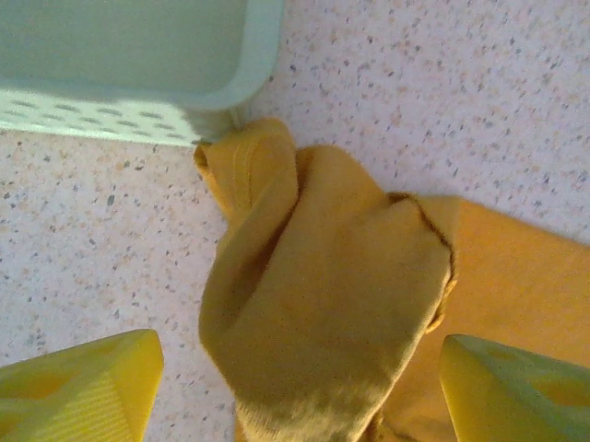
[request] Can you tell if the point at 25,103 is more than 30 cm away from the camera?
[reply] no
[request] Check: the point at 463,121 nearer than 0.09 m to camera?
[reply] no
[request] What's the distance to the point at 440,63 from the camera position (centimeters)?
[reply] 19.1
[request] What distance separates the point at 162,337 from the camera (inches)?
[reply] 7.0
